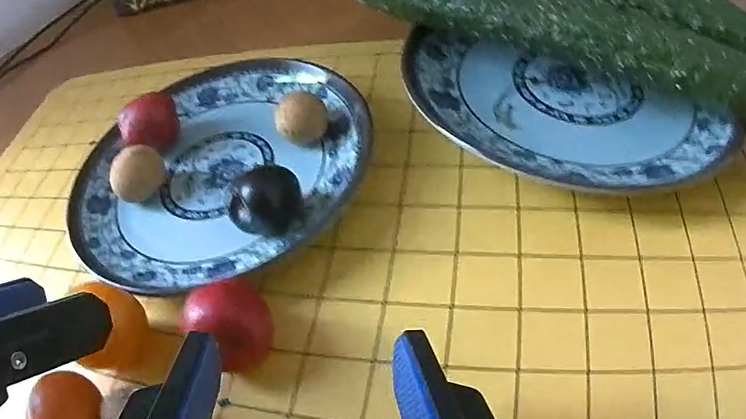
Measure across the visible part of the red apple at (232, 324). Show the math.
Real size: about 3.1 cm
Opposite edges: (195, 290), (267, 355)
Size in pixels = sqrt((267 - 195)^2 + (355 - 290)^2) = 97 px
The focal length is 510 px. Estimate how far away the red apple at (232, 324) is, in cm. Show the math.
Distance = focal length * real size / size in pixels = 510 * 3.1 / 97 = 16.3 cm
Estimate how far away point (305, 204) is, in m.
0.205
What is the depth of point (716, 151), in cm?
15.7
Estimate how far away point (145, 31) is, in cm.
39.2
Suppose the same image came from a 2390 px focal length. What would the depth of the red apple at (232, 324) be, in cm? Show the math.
Distance = focal length * real size / size in pixels = 2390 * 3.1 / 97 = 76.4 cm
